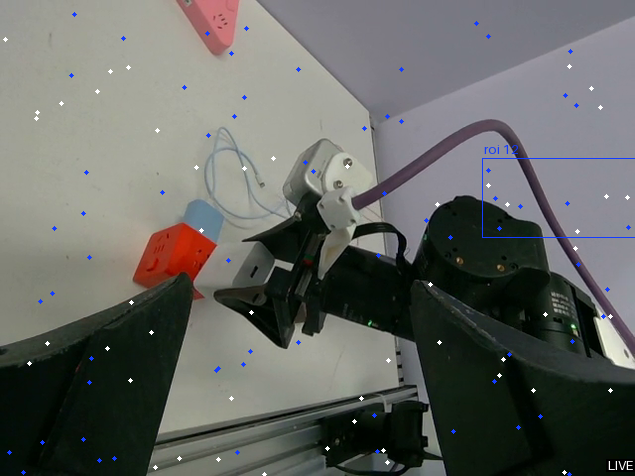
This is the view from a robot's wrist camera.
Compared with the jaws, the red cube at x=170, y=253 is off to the left.
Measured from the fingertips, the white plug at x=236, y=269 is twenty centimetres away.
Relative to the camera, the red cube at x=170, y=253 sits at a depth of thirty-eight centimetres.
